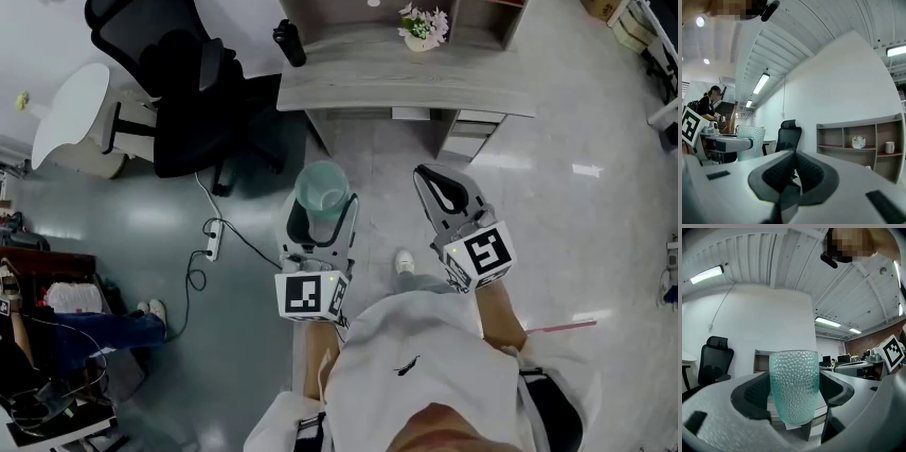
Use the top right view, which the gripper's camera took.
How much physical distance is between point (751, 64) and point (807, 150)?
2.454m

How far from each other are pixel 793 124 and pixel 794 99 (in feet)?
1.823

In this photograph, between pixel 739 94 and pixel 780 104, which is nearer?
pixel 780 104

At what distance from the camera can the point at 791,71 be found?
186.4 centimetres

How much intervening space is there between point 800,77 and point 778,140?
54.93 inches

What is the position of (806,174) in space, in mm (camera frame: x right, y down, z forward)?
(15, 74, 69)

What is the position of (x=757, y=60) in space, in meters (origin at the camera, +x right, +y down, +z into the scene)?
(-0.940, -1.357, 1.575)

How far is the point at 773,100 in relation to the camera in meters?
2.395

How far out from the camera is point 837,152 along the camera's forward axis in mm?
704

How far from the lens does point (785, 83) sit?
77.94 inches

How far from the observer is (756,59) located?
1.544m

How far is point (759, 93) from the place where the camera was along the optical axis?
3245 mm

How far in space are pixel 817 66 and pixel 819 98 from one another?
64.9 cm

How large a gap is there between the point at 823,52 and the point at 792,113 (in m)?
1.370

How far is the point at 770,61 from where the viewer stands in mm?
1654

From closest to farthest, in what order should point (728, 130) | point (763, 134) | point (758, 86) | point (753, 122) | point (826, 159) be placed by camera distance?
1. point (826, 159)
2. point (763, 134)
3. point (728, 130)
4. point (758, 86)
5. point (753, 122)

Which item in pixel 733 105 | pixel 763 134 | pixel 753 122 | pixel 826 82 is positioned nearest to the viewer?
pixel 763 134

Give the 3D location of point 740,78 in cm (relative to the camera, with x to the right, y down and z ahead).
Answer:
(-162.2, -104.0, 182.3)

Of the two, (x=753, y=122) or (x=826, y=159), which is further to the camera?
(x=753, y=122)

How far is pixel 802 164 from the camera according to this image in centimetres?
7.9

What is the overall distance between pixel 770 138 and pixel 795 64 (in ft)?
6.504

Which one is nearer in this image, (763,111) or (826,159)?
(826,159)

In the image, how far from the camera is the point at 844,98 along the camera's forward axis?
2.562 ft
